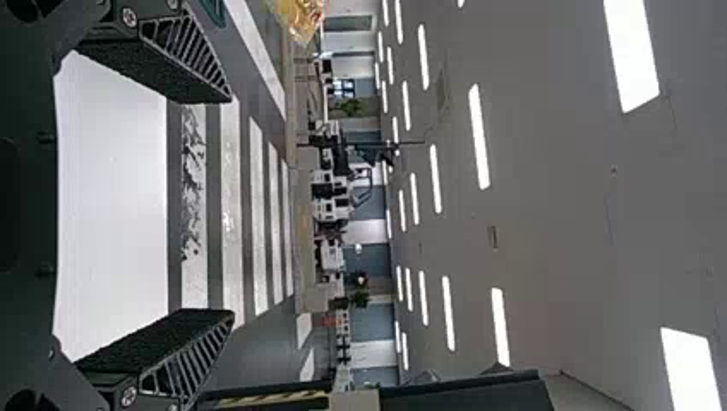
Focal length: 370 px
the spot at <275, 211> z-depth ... 527.4 cm
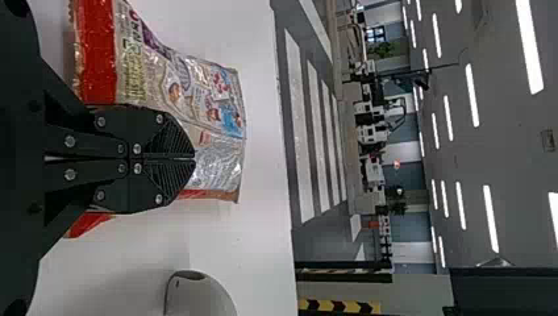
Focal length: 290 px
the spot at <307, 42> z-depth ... 431.3 cm
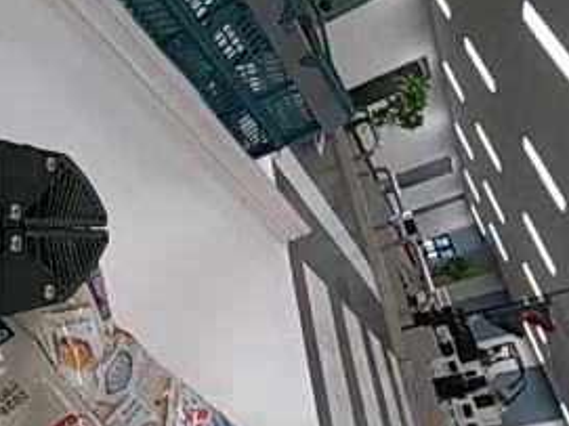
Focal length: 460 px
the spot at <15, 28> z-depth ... 30.2 cm
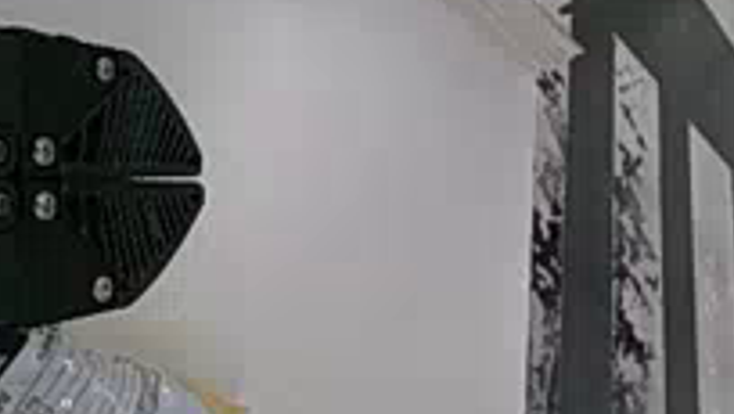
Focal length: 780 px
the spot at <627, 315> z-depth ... 247.6 cm
